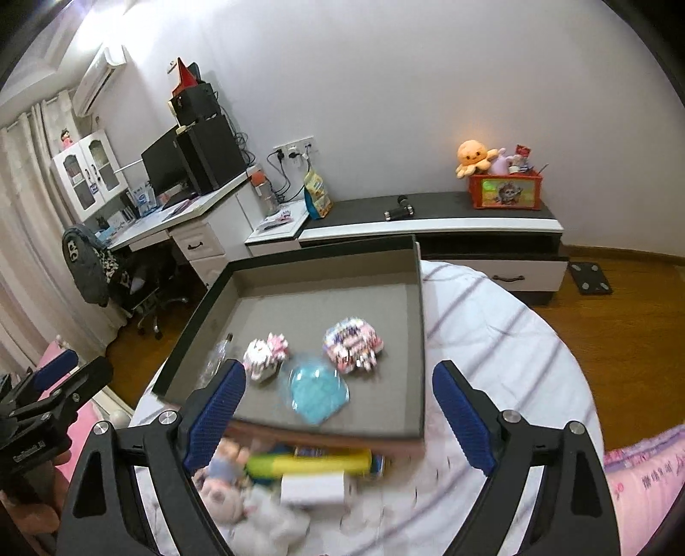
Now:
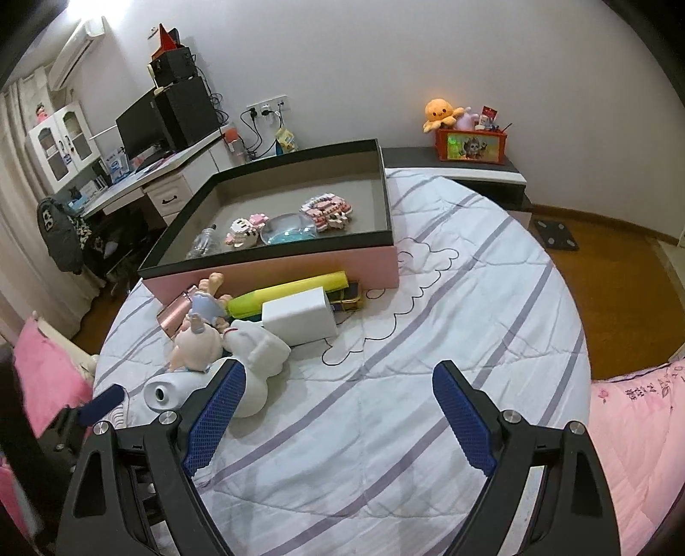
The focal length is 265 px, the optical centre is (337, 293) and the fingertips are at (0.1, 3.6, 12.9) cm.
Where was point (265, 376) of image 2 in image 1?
[285, 544]
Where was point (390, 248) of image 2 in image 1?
[420, 441]
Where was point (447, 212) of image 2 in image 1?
[490, 346]
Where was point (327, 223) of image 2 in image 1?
[353, 364]
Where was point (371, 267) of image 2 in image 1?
[396, 450]
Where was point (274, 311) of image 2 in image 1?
[293, 491]
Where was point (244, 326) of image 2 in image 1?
[263, 505]
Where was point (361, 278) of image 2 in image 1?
[386, 452]
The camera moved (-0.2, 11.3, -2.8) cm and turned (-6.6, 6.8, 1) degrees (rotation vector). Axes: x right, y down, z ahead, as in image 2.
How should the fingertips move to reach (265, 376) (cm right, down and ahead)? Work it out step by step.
In image 1: (285, 544)
Lens distortion: too large to triangulate
Estimated depth ≈ 17.0 cm
Right of the camera ≈ -4.9 cm
Down from the camera ≈ 5.7 cm
From the fingertips = (right, down, depth) - fingertips = (-4.9, 5.7, 17.0) - (0.1, 3.6, 12.9) = (-5.0, 2.1, 4.1) cm
Between the fingers? no
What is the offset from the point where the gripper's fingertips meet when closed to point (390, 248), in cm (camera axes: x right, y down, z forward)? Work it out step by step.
In image 1: (420, 441)
Lens distortion: too large to triangulate
Estimated depth ≈ 19.2 cm
Right of the camera = (x - centre x) · depth / focal length = (390 - 337) · 19.2 / 265 = 3.8 cm
Down from the camera = (y - centre y) · depth / focal length = (248 - 293) · 19.2 / 265 = -3.3 cm
From the fingertips = (right, down, depth) - fingertips = (3.8, -3.3, 19.2) - (0.1, 3.6, 12.9) = (3.7, -6.9, 6.3) cm
Between the fingers? no
